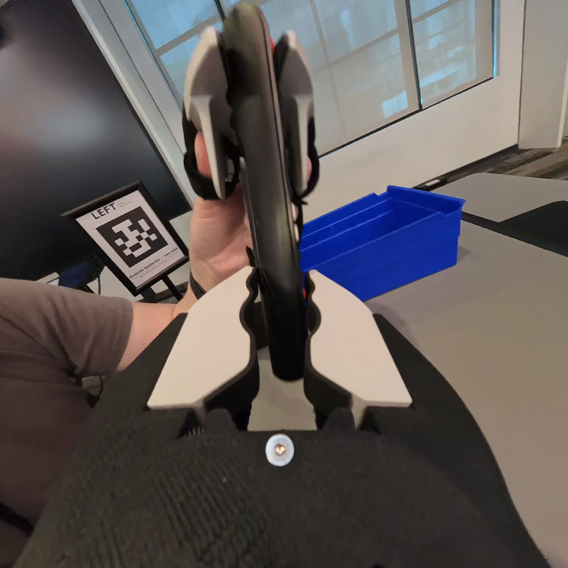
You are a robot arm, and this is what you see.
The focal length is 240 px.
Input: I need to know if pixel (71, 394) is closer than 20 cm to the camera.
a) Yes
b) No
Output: b) No
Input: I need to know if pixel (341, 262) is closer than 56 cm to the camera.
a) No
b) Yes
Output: b) Yes
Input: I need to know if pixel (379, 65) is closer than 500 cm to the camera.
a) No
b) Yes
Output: b) Yes
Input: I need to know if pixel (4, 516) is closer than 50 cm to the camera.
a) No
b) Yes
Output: b) Yes
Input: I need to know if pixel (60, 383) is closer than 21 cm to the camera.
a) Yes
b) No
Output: b) No
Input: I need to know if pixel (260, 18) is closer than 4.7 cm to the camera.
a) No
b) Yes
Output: a) No
